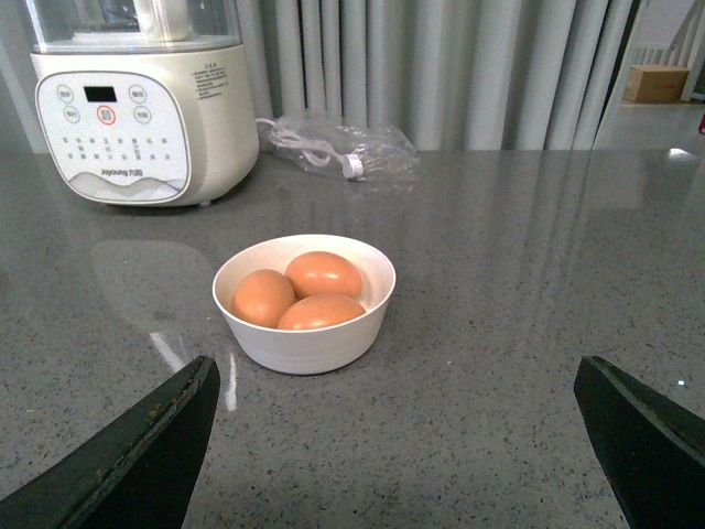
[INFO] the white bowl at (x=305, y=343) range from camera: 24.2 cm.
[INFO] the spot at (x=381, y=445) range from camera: 22.8 cm.
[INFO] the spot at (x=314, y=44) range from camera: 63.4 cm.
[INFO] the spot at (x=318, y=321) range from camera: 25.2 cm.
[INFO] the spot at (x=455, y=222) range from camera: 47.0 cm.
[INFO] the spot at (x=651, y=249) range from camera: 41.0 cm.
